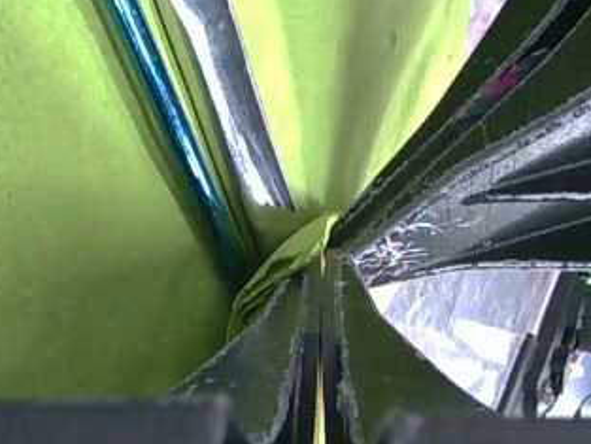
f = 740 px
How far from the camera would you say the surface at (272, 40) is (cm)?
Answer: 13.6 cm
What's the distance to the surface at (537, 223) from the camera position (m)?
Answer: 0.168 m
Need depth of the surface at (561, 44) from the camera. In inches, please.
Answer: 5.2 in
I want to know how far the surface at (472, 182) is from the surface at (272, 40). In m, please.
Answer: 0.049 m
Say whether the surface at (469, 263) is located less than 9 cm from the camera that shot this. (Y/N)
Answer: N
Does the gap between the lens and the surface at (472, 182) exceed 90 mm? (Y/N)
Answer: Y
